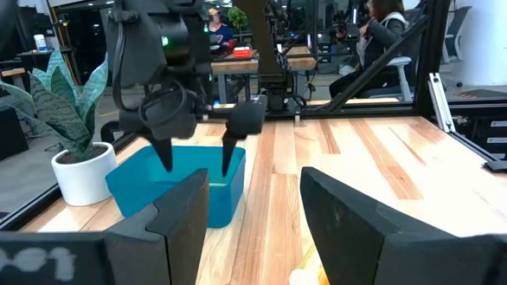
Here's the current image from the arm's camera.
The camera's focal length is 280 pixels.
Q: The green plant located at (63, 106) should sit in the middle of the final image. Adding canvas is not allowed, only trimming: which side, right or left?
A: right
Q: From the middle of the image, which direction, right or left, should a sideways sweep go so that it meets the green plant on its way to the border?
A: left
